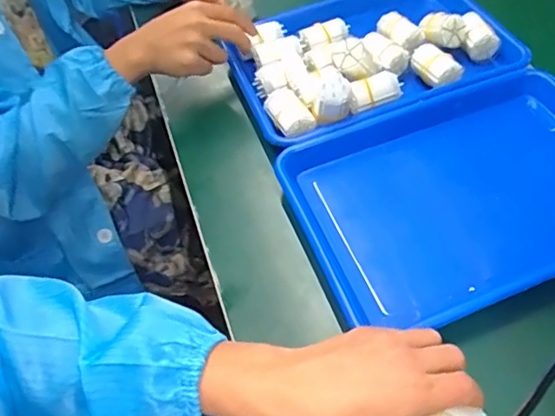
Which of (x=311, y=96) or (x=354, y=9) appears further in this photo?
(x=354, y=9)

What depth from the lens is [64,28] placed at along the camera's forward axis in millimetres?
828

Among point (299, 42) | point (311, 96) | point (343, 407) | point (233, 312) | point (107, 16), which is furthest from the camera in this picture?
point (107, 16)

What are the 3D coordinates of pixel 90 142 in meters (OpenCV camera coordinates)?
(-0.212, -0.075, 0.662)

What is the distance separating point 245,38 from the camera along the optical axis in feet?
2.30

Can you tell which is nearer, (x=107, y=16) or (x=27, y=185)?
(x=27, y=185)

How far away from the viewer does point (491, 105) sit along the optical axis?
615 millimetres

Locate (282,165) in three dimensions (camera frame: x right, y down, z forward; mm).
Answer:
(6, -44, 580)

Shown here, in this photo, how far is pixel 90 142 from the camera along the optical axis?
2.172 feet

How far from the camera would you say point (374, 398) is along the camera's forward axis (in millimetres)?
338

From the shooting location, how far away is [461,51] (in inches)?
26.29

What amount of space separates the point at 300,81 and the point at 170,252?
33.0 cm

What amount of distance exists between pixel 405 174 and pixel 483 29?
0.755ft

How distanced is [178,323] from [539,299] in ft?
0.93

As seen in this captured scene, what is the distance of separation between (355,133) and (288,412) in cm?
34.6

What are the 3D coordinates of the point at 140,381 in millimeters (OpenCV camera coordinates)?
(-80, 103, 341)

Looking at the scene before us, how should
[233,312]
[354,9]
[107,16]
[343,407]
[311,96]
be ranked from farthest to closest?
[107,16], [354,9], [311,96], [233,312], [343,407]

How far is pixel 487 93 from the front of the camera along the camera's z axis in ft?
2.02

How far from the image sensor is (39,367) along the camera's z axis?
1.202ft

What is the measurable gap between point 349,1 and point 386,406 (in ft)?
1.98

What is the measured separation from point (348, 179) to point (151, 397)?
12.56 inches

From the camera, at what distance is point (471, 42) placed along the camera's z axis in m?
0.66
